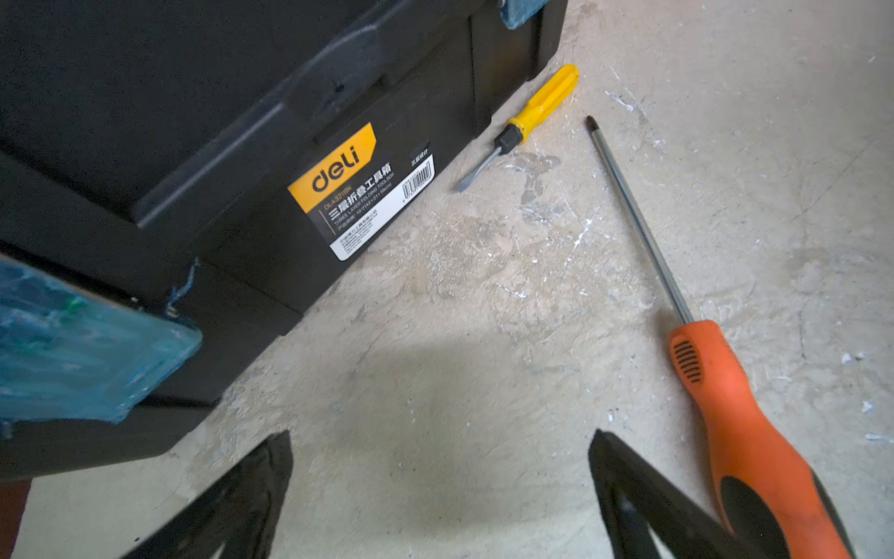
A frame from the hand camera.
Is the separation between the small yellow screwdriver at (x=560, y=86) and the tool tip below 17 cm? Answer yes or no.
no
Fingertips to the orange screwdriver at (x=777, y=511): how far?
about 12.3 cm
How far left/right, up/down and in/out from the fingertips is the toolbox at (x=234, y=134)?
left 7.1 cm, up 8.0 cm and forward 5.3 cm
